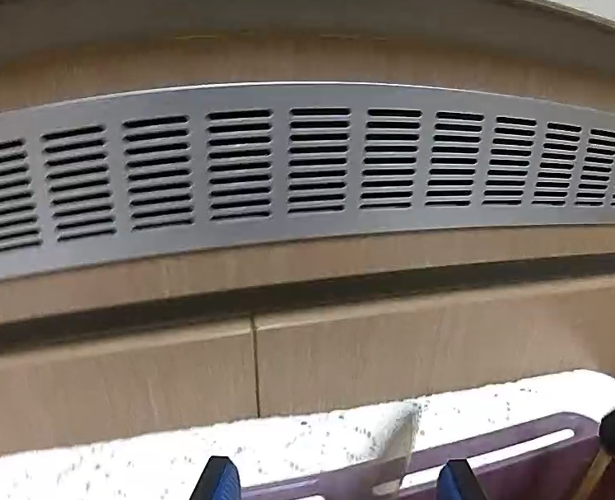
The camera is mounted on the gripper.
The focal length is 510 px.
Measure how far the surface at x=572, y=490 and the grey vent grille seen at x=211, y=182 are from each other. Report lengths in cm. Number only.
22.4
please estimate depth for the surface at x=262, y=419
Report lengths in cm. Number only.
30.8
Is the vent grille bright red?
No, the vent grille is silver-grey.
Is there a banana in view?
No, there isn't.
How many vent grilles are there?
There is one vent grille.
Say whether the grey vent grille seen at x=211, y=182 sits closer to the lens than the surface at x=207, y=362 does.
Yes
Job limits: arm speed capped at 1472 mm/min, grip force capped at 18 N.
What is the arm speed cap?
The arm speed cap is 1472 mm/min.
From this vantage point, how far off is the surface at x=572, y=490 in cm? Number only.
19.3
